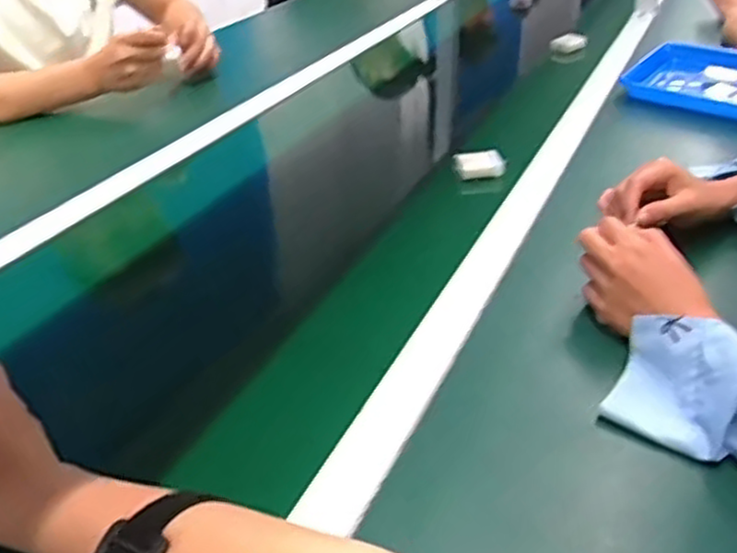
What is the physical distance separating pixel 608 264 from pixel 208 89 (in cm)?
84.1

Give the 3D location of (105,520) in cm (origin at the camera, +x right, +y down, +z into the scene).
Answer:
(-12.7, 11.7, 38.2)

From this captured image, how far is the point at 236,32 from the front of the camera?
86.30 inches

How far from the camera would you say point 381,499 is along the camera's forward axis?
48.6 centimetres

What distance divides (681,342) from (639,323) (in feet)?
0.126

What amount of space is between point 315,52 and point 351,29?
169 mm

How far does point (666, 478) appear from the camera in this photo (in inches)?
19.03

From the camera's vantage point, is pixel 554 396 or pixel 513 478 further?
pixel 554 396

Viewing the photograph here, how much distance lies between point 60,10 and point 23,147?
32.0 cm

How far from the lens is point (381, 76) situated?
2.318 m

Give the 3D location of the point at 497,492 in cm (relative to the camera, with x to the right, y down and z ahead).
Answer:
(8.4, 13.8, 48.3)

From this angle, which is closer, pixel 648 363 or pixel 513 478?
pixel 513 478

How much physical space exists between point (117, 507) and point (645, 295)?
39.9 cm

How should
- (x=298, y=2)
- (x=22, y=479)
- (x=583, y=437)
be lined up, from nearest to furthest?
(x=22, y=479) → (x=583, y=437) → (x=298, y=2)

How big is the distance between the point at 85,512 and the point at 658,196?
56.2 cm

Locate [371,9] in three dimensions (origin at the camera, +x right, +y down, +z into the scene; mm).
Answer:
(10, -707, 1909)

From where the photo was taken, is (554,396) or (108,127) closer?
(554,396)

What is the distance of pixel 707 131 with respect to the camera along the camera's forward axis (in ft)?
3.300

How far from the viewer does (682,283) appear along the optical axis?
56.6 centimetres

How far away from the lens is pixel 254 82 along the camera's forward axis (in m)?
2.291

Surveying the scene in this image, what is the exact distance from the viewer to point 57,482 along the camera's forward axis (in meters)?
0.451

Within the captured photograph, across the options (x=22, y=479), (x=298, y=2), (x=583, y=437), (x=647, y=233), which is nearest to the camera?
(x=22, y=479)

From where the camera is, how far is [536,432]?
0.533 metres
